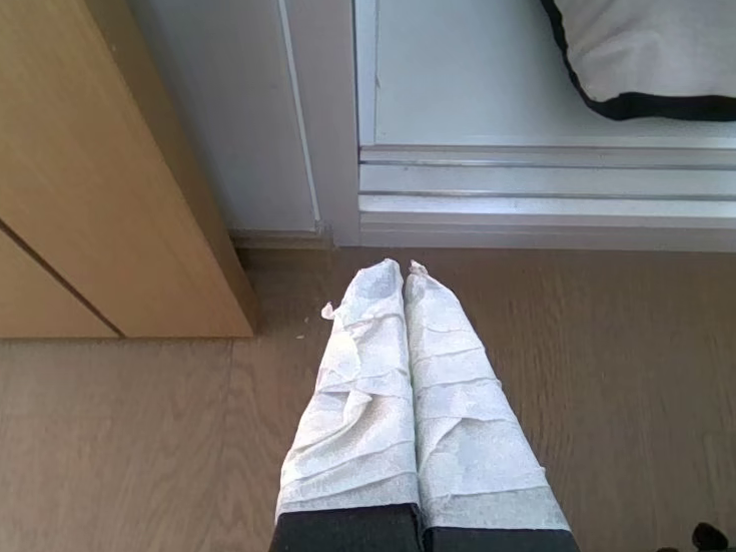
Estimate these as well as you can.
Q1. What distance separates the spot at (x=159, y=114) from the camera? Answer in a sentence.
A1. The spot at (x=159, y=114) appears at a camera distance of 16.2 inches.

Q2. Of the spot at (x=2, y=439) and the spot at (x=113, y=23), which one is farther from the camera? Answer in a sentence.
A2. Of the spot at (x=113, y=23) and the spot at (x=2, y=439), the one sitting further away is the spot at (x=2, y=439).

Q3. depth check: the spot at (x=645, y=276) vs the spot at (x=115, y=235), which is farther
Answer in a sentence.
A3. Between the spot at (x=645, y=276) and the spot at (x=115, y=235), the more distant from the lens is the spot at (x=645, y=276).

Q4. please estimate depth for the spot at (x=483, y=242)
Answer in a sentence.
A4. The spot at (x=483, y=242) is at a depth of 31.7 inches.

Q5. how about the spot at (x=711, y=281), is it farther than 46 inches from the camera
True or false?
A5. false

